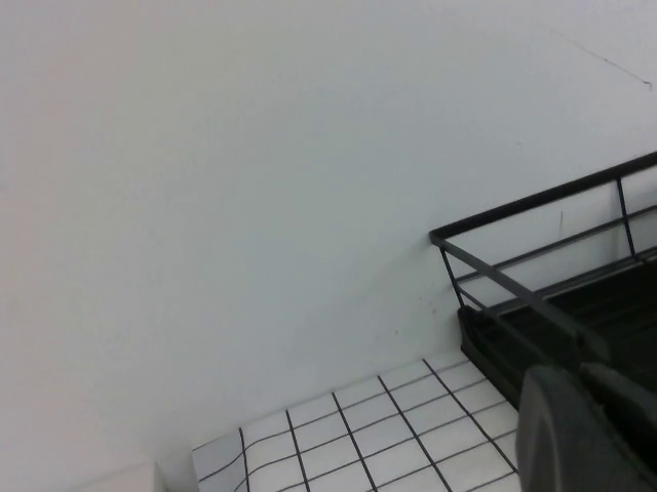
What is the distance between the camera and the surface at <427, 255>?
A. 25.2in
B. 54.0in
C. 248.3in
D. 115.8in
A

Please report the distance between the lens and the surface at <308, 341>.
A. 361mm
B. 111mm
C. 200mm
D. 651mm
D

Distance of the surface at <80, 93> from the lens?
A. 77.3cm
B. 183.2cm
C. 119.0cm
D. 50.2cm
D

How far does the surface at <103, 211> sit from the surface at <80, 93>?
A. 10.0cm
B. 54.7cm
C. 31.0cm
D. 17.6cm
A

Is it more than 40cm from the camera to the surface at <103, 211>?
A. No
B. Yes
B

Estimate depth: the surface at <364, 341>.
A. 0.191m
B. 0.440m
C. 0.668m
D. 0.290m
C

